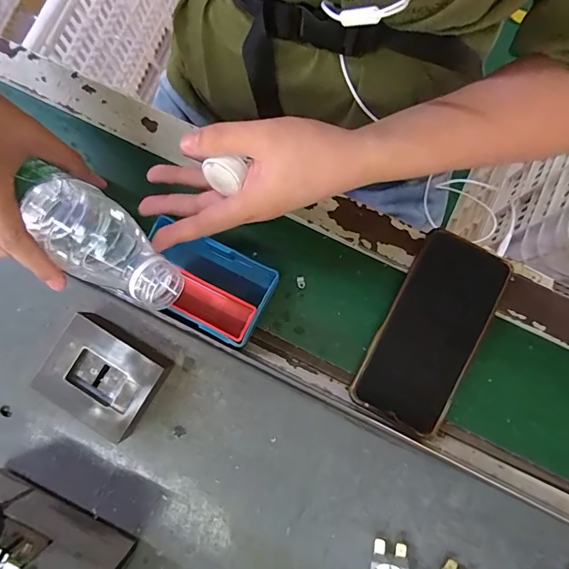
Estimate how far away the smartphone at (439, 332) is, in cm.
34.5
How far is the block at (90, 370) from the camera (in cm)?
31.7
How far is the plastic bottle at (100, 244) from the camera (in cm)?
28.3
